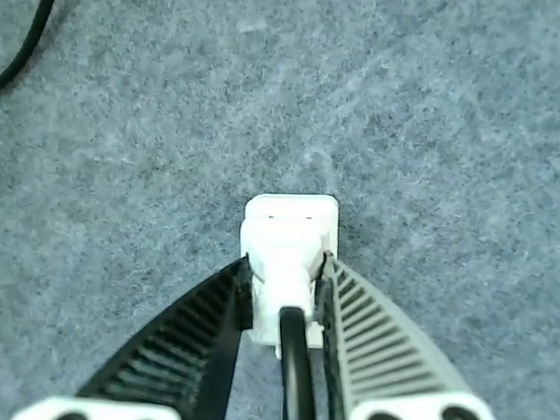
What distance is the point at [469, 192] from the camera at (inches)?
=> Looks like 5.9in.
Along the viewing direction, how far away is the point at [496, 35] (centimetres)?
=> The point at [496, 35] sits about 14.5cm away.
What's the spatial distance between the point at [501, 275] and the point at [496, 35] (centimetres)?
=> I'd say 7.8cm.
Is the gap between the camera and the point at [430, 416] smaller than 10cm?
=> yep
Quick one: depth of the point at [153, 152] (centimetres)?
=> 16.7cm.
